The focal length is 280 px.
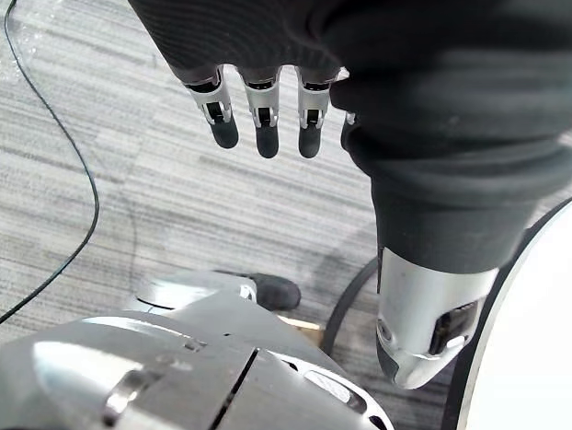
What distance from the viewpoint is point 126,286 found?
0.522 metres

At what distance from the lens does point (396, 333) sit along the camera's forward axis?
83mm

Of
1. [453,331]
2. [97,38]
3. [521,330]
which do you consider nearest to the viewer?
[453,331]

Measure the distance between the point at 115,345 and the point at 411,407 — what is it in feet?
2.007

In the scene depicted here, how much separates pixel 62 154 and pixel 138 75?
0.227 metres

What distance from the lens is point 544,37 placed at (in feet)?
0.132

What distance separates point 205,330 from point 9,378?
0.072 metres

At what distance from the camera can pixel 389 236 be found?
0.238 feet

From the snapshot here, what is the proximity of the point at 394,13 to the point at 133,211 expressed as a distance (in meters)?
0.598

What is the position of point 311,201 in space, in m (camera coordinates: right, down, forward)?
(0.056, -0.030, 0.608)

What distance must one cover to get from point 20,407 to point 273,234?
1.636 feet

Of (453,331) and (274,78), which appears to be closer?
(453,331)

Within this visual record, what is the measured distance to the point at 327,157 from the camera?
643 mm

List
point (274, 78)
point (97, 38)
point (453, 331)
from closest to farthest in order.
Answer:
point (453, 331) < point (274, 78) < point (97, 38)

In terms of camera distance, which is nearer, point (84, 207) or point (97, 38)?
point (84, 207)

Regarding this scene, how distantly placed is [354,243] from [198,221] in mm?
330

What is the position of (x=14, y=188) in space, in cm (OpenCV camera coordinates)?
(-50.7, -4.9, 53.7)

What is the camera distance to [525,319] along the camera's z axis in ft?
0.746

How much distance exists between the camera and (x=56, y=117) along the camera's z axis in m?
0.578

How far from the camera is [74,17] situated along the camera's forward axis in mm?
636

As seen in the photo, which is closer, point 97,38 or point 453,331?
point 453,331

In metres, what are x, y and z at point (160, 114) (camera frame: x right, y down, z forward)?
(-0.266, -0.213, 0.609)

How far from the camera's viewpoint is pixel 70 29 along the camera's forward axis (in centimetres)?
62.7
